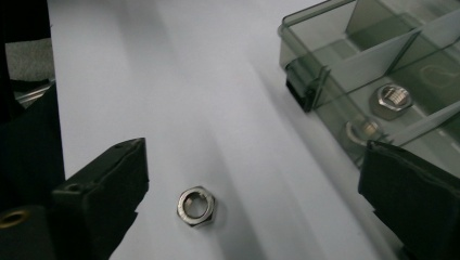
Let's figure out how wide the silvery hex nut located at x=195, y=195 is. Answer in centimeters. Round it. around 2 centimeters
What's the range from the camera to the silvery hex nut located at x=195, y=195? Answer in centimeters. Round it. around 14 centimeters
